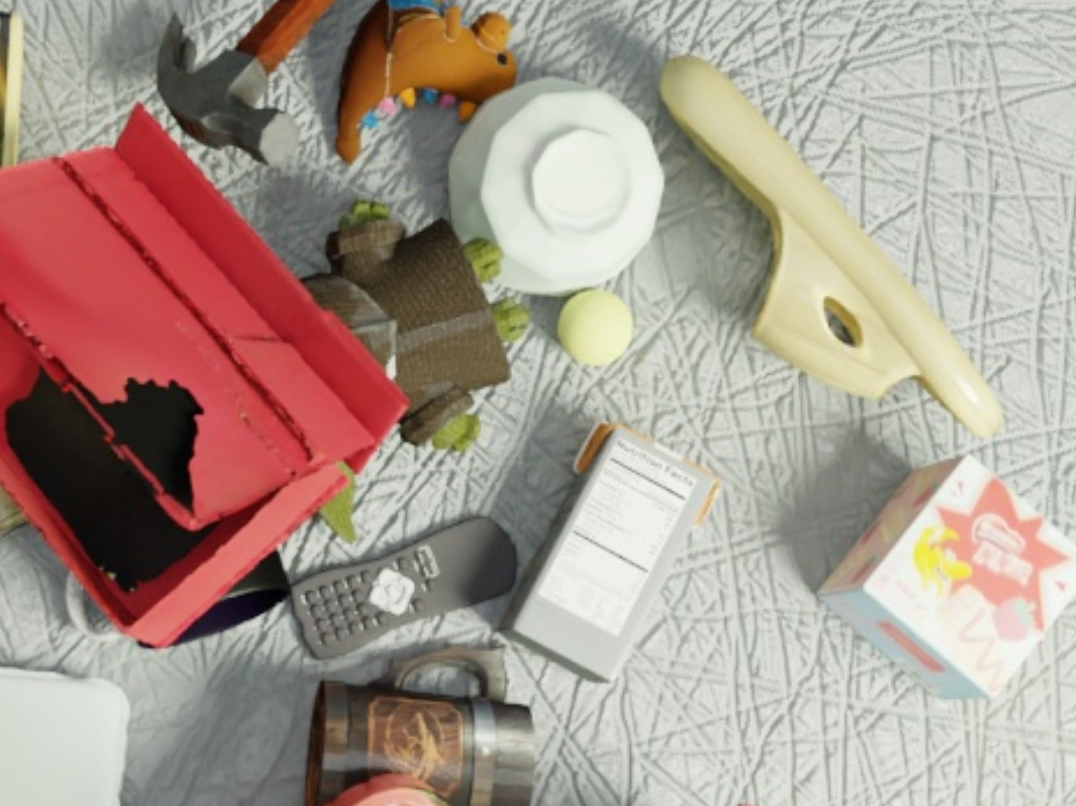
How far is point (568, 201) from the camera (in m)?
1.09
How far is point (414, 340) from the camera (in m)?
1.06
